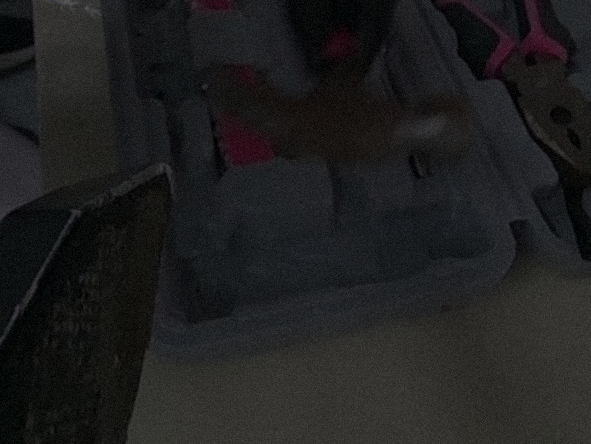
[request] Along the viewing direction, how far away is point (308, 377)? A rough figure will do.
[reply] approx. 234 millimetres
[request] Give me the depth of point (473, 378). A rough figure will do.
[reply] approx. 234 millimetres
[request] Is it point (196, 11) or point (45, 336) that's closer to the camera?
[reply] point (45, 336)
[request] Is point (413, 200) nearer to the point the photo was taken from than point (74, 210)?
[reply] no
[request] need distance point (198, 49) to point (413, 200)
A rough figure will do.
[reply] approx. 103 millimetres
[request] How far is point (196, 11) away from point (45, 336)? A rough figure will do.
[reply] approx. 257 millimetres
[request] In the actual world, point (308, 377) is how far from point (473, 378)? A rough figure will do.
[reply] approx. 50 millimetres
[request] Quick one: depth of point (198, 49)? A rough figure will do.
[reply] approx. 292 millimetres
